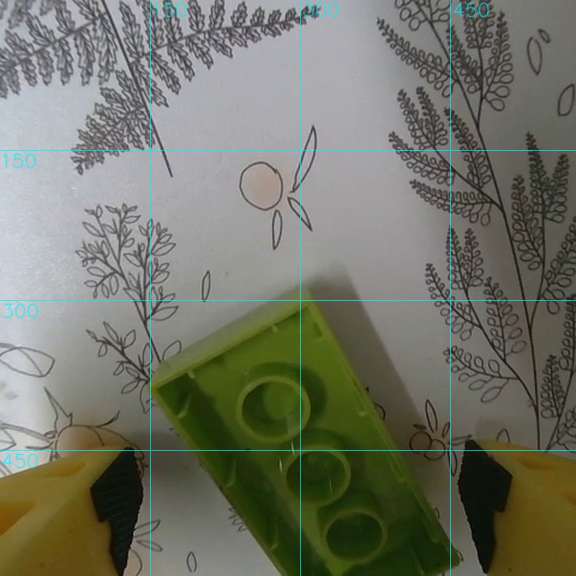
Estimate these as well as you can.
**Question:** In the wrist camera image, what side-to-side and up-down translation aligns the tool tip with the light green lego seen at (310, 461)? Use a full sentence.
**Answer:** Pointing the fingers straight at the light green lego seen at (310, 461) calls for a shift of 0.2 cm right and 0.3 cm up.

